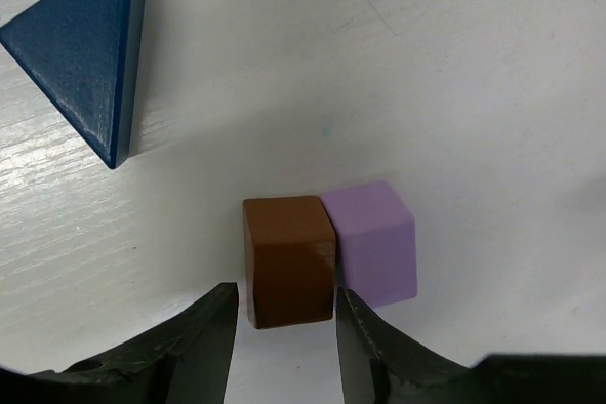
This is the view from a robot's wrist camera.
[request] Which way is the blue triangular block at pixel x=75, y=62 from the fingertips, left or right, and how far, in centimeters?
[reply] Left 5.1 cm.
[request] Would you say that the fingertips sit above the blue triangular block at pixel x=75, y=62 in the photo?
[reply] No.
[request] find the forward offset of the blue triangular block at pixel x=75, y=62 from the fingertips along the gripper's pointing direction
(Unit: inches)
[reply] 0.7 in.
